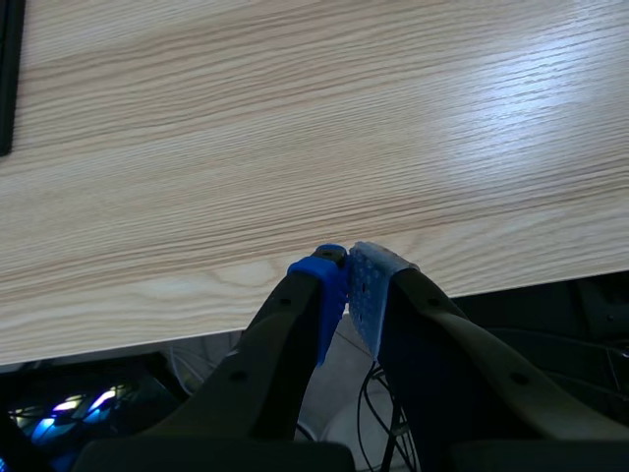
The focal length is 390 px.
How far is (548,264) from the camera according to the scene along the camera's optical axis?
0.605 feet

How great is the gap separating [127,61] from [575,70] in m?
0.269

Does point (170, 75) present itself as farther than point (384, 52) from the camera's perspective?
Yes

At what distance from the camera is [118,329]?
0.717 ft

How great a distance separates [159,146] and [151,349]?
0.897 metres

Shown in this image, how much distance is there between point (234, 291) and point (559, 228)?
0.168 m

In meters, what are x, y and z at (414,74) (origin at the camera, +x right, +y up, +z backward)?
(0.054, 0.095, -0.216)

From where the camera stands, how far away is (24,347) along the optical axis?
22.7 cm

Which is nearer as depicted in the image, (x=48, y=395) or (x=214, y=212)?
(x=214, y=212)

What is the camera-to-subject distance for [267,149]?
0.733 ft

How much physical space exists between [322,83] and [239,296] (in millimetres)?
132

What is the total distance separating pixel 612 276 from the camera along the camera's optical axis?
372 millimetres

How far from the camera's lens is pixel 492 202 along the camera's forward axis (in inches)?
7.67

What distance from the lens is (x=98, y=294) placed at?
0.739ft

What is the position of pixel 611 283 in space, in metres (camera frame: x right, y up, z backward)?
(0.286, -0.038, -0.372)

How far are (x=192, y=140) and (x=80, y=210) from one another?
0.084 m

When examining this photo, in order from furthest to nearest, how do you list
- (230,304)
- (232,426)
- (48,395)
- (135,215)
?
(48,395) → (135,215) → (230,304) → (232,426)

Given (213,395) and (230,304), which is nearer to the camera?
(213,395)

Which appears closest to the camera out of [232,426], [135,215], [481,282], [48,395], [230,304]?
[232,426]

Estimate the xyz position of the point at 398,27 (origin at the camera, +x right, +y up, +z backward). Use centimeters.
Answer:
(4.7, 12.6, -22.3)

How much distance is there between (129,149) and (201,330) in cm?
12.4

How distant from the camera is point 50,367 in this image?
2.486 ft

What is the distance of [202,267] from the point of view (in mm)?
217
